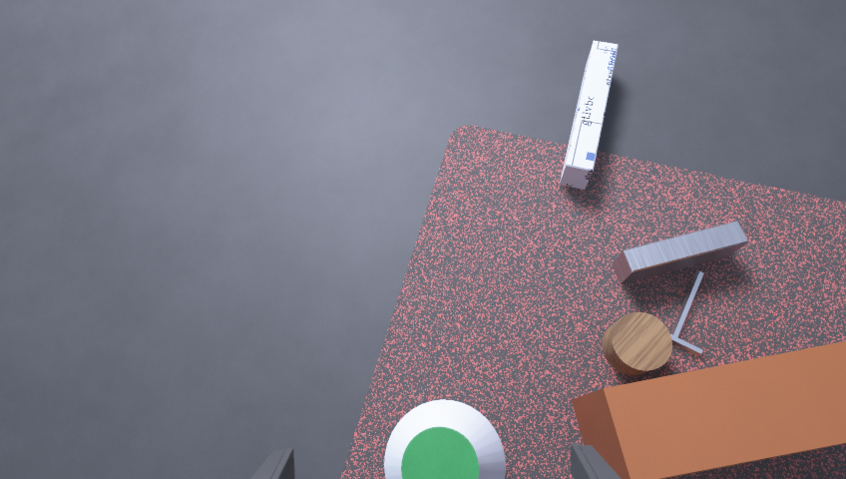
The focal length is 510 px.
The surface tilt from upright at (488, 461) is 32°.
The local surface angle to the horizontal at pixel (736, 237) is 0°.
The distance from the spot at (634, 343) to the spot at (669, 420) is 2.8in.
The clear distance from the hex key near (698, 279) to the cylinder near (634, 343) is 0.2in.
